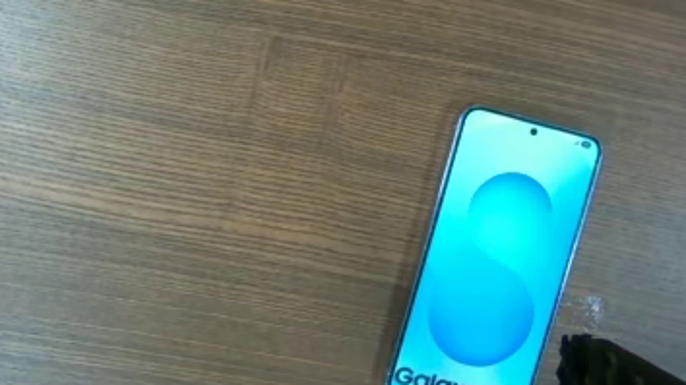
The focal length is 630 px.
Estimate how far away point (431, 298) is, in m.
0.300
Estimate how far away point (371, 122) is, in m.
0.301
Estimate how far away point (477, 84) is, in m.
0.302
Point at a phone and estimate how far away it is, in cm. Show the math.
Location: (522, 163)
Opposite edges: (425, 248), (563, 286)
Size in the image = sqrt((563 - 425)^2 + (286 - 248)^2) = 143 px
Real size ≈ 7.0 cm
Depth = focal length * real size / size in the image = 630 * 7.0 / 143 = 30.8 cm
